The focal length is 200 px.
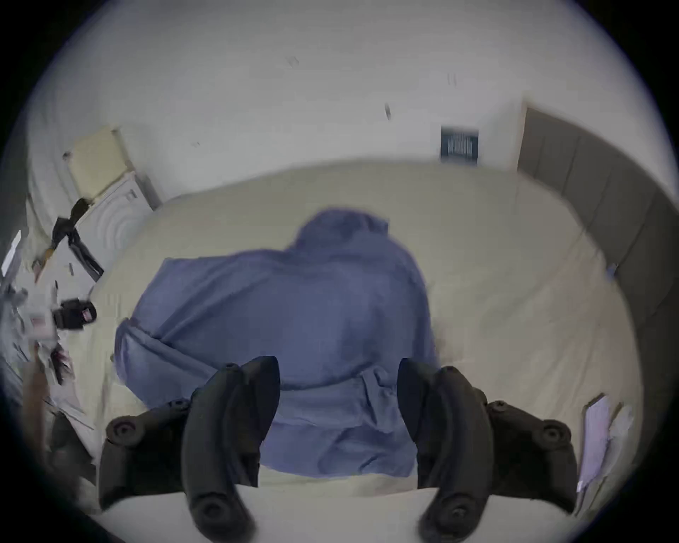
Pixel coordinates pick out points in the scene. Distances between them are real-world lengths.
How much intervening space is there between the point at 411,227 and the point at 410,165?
0.433m

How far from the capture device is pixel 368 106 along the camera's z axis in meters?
0.610

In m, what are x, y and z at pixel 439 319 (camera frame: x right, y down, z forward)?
(0.138, 0.066, 0.251)

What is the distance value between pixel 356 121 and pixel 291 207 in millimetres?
488

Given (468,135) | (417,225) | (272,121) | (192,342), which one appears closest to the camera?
(192,342)

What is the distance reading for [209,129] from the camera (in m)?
0.701

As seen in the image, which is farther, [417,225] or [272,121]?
[272,121]

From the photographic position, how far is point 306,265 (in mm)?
348

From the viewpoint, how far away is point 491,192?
45.5 centimetres

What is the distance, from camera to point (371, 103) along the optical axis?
1.963 ft

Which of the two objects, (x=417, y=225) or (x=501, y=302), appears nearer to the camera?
(x=501, y=302)

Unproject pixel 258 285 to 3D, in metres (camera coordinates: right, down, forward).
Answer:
(-0.144, 0.024, 0.337)

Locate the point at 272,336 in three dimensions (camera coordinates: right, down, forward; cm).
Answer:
(-9.6, 9.3, 27.1)

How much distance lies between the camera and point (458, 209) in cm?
41.6

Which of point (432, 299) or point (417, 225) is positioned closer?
point (432, 299)

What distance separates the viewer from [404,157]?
73.8 cm

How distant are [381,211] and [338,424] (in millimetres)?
425

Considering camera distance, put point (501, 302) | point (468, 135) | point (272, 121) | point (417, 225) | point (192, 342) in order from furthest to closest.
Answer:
point (272, 121)
point (468, 135)
point (417, 225)
point (192, 342)
point (501, 302)

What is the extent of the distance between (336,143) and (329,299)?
0.736m

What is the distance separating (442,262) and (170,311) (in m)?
0.548

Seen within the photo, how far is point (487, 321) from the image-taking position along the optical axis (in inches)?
9.04

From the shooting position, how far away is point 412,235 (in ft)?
1.226

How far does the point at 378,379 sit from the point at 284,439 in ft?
0.440
